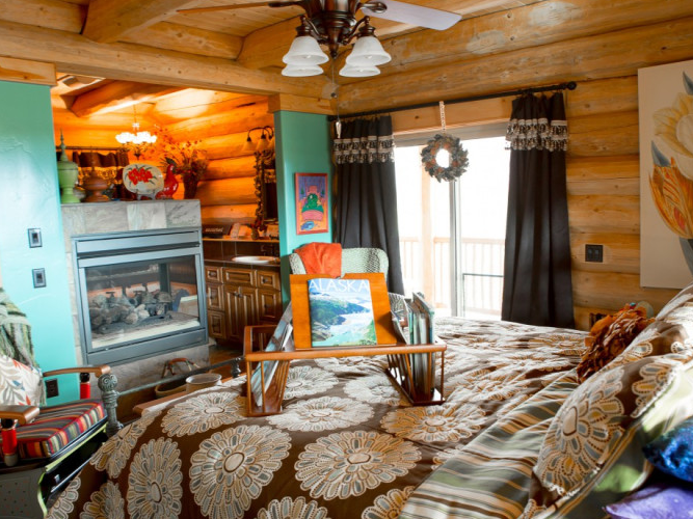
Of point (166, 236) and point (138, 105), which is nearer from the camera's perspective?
point (166, 236)

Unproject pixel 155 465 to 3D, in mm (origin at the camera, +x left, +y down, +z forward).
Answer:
(610, 659, 1864)

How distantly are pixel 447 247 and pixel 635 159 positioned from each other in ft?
6.80

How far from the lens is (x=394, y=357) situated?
7.98 ft

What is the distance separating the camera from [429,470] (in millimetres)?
1511

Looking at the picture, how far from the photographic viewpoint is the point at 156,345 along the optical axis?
465cm

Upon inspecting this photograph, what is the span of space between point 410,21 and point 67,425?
248cm

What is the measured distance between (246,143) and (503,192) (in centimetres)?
293

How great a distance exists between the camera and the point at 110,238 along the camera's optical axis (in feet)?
14.2

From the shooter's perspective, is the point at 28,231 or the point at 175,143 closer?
the point at 28,231

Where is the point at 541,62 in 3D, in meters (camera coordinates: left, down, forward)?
(-1.37, -1.38, 3.99)

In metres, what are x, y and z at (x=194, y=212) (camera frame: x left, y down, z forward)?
(1.27, -0.40, 4.88)

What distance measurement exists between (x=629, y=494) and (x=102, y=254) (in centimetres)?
398

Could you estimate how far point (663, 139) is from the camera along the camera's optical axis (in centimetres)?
343

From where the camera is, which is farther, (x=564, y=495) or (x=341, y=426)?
(x=341, y=426)

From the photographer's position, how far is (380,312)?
2292mm

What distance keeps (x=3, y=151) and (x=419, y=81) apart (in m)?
3.05

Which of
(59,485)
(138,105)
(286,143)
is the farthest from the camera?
(138,105)

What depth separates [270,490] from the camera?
1573 mm

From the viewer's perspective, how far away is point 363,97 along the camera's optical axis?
530cm

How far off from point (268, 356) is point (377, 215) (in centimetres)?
333

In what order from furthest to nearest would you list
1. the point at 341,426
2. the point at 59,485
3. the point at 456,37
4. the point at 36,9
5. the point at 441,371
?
1. the point at 456,37
2. the point at 36,9
3. the point at 59,485
4. the point at 441,371
5. the point at 341,426

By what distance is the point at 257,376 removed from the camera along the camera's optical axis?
2.19 metres
